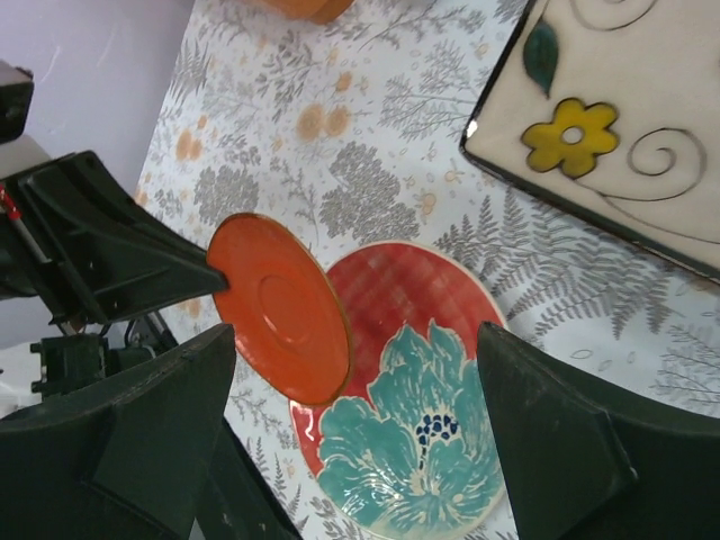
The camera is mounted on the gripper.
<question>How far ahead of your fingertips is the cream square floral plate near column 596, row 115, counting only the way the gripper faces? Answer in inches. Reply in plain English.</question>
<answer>To be level with the cream square floral plate near column 596, row 115, the gripper must still advance 5.3 inches.</answer>
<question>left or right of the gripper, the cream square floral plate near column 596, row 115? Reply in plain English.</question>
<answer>To reach the cream square floral plate near column 596, row 115, the hand has to go right.</answer>
